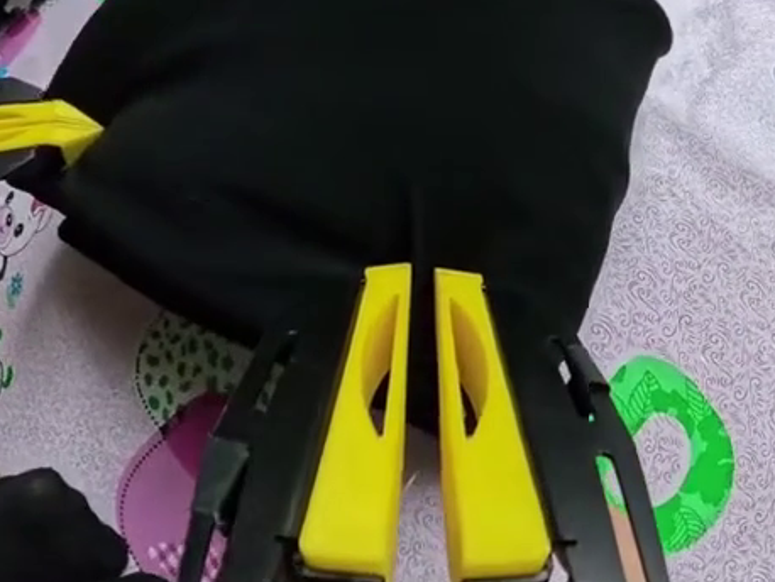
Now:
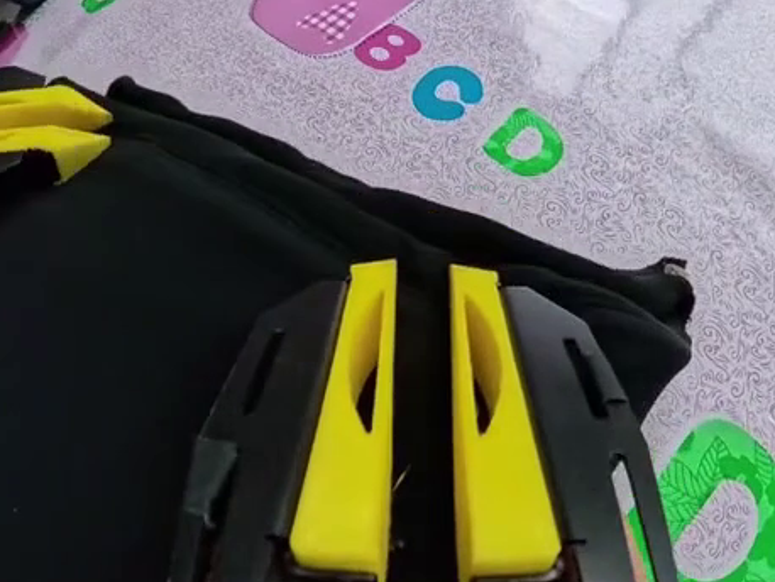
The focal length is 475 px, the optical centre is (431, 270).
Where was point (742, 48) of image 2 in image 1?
[694, 31]
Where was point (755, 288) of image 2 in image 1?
[689, 240]
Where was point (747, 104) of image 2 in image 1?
[693, 80]
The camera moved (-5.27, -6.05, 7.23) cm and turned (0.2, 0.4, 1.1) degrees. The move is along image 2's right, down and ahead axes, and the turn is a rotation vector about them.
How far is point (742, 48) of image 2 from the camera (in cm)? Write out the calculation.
In image 1: (694, 31)
Lens distortion: too large to triangulate
Depth by eye ≈ 58.0 cm
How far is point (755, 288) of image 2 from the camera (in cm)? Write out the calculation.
In image 1: (689, 240)
Lens distortion: too large to triangulate
Depth by eye ≈ 46.3 cm
